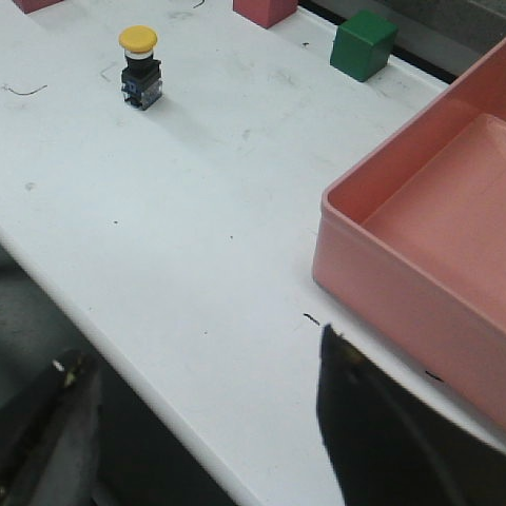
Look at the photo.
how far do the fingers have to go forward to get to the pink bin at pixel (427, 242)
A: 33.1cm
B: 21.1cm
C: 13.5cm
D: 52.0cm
A: 33.1cm
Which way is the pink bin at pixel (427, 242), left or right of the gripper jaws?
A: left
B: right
B: right
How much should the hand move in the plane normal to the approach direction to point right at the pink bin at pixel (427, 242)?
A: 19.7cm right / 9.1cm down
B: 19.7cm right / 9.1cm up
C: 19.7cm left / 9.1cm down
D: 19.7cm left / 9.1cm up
A: 19.7cm right / 9.1cm down
